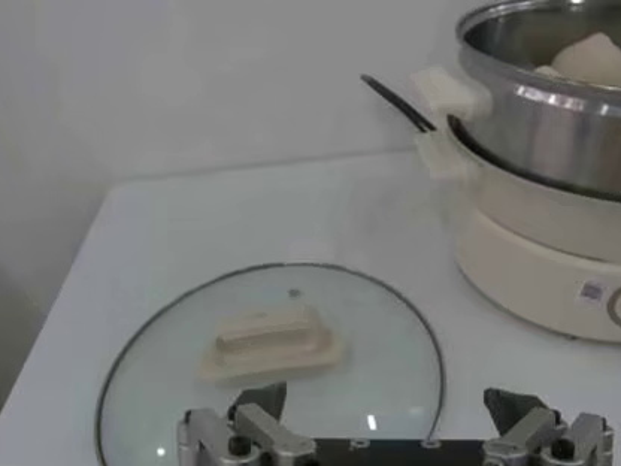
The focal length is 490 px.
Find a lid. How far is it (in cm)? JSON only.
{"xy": [309, 320], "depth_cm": 39.3}
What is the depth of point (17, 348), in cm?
77.0
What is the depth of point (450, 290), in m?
0.482
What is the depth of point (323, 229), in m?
0.565
